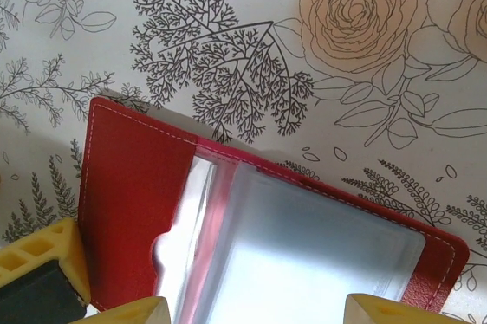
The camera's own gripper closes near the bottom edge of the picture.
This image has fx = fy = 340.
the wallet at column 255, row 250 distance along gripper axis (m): 0.04
